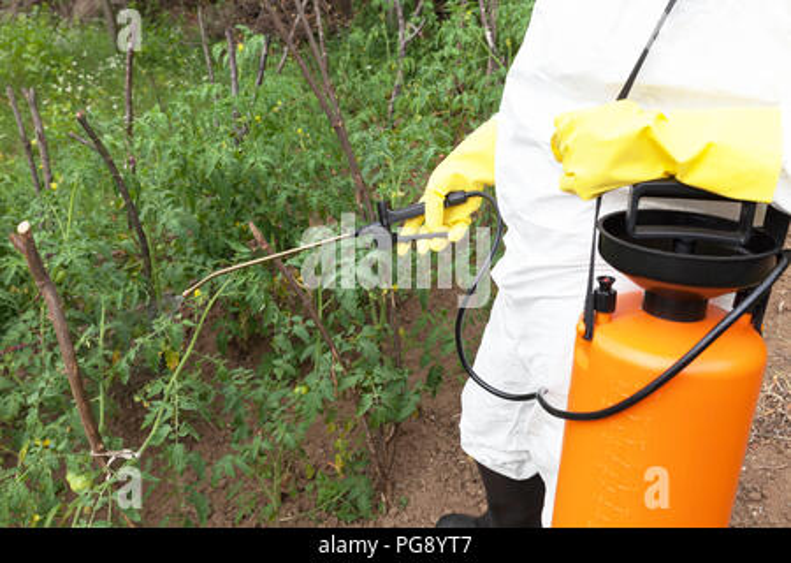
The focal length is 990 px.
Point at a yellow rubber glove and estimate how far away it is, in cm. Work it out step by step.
Position in the image: (670, 148)
Opposite edges: (552, 146), (781, 152)
Size in pixels = sqrt((781 - 552)^2 + (152 - 146)^2) = 229 px
Physical size: about 25.7 cm
Depth = focal length * physical size / size in pixels = 990 * 25.7 / 229 = 111.1 cm
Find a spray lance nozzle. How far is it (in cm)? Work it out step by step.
Position in the image: (371, 227)
Opposite edges: (181, 294), (470, 196)
Size in pixels = sqrt((470 - 181)^2 + (294 - 196)^2) = 305 px
Physical size: about 46.7 cm
Depth = focal length * physical size / size in pixels = 990 * 46.7 / 305 = 151.6 cm
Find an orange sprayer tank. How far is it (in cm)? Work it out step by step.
Position in the image: (660, 428)
Opposite edges: (609, 525), (712, 305)
Size in pixels = sqrt((712 - 609)^2 + (525 - 305)^2) = 243 px
Physical size: about 29.5 cm
Depth = focal length * physical size / size in pixels = 990 * 29.5 / 243 = 120.2 cm
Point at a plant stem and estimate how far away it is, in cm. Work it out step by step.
Position in the image: (180, 370)
Opposite edges: (137, 456), (225, 280)
Size in pixels = sqrt((225 - 137)^2 + (456 - 280)^2) = 197 px
Physical size: about 30.6 cm
Depth = focal length * physical size / size in pixels = 990 * 30.6 / 197 = 153.8 cm
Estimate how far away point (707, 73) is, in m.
1.202
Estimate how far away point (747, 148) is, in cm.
108.3
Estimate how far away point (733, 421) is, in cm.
117.8
